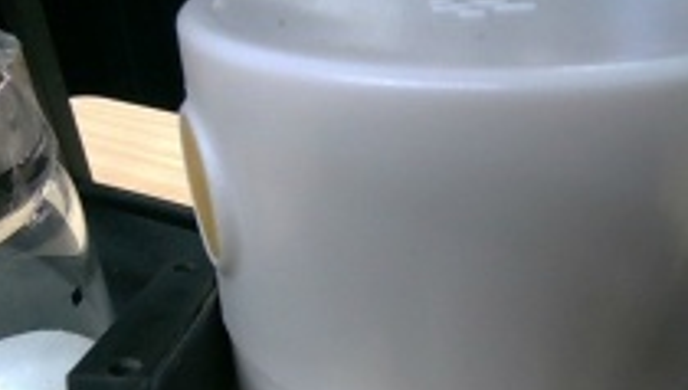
The white cap near (470, 231) and point (574, 316): distance?
1.0 centimeters

I want to know how far the white cap near (470, 231) is from the camera.
4.5 centimeters

From where the camera sits, does point (44, 244) lie nearer than point (574, 316)?
no

Guess how far point (653, 263) is from the lens.
4.8 centimeters

Is point (86, 326) at a shallower depth than point (185, 178)?
yes

Camera distance of point (103, 175)?
35.3 centimeters

How much distance lies between point (86, 326) and point (103, 175), point to point?
21.7 centimeters

Based on this photo, what's the distance between point (653, 263) and point (185, 178)?
32.0 centimeters

